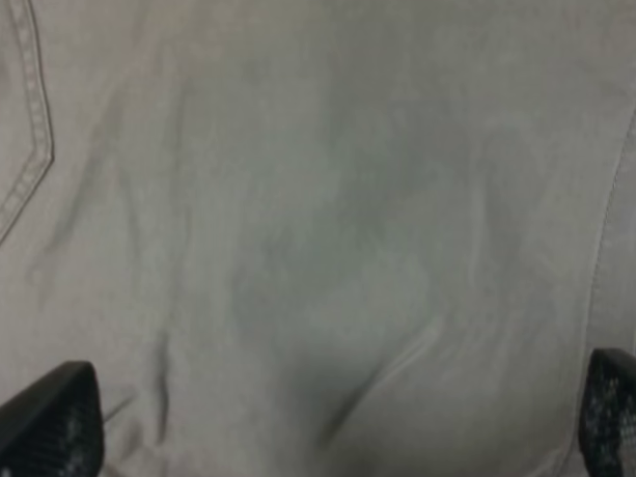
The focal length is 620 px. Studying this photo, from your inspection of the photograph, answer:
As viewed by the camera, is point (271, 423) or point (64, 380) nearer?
point (64, 380)

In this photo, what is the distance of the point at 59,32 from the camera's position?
0.205 meters

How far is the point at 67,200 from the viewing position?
0.220 meters

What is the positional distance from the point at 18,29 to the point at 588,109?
0.652ft

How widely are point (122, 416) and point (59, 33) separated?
5.21 inches

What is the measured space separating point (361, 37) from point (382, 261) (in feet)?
0.254

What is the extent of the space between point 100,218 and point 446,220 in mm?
121

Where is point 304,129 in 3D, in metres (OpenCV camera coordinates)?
(-0.005, -0.038, 0.215)

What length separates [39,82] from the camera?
21.6 centimetres

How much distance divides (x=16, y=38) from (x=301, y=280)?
0.129m

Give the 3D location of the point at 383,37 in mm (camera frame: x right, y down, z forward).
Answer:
(22, -68, 213)

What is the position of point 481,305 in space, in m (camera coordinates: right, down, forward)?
(0.060, 0.025, 0.230)

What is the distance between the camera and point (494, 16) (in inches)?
8.48

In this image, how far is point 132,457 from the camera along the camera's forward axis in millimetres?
228

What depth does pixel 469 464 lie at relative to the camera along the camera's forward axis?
23.8cm

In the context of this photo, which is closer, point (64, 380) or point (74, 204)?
point (64, 380)

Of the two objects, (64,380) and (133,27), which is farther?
(133,27)

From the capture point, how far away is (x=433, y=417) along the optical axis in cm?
23.5

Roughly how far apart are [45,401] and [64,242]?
0.136 metres

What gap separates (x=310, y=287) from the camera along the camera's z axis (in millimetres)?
223

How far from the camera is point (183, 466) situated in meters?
0.231
